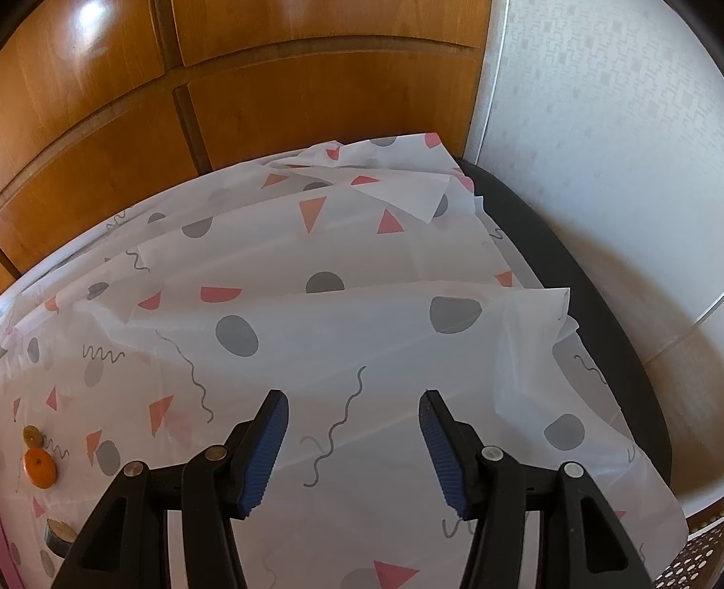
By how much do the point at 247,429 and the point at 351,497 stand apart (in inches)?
3.89

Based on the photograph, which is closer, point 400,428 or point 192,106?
point 400,428

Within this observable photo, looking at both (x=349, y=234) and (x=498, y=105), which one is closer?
(x=349, y=234)

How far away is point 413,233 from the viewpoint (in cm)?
25.9

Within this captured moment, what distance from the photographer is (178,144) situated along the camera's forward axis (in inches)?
10.14

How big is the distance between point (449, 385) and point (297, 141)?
12.48 inches

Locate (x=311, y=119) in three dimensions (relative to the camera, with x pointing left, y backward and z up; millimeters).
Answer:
(58, -306, 212)

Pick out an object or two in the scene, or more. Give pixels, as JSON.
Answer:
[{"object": "orange", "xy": [39, 467]}]

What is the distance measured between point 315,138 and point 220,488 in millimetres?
365

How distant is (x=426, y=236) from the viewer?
260mm

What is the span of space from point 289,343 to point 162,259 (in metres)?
0.156

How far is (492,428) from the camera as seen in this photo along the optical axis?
164 millimetres

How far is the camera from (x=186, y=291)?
0.219 metres

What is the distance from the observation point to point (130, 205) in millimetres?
276

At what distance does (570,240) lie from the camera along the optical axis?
0.964 feet

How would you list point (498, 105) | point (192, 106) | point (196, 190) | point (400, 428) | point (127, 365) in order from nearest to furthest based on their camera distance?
1. point (400, 428)
2. point (127, 365)
3. point (192, 106)
4. point (196, 190)
5. point (498, 105)

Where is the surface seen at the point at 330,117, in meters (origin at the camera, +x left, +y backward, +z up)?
(0.037, -0.314, 0.218)

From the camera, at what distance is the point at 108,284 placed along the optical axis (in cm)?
20.7
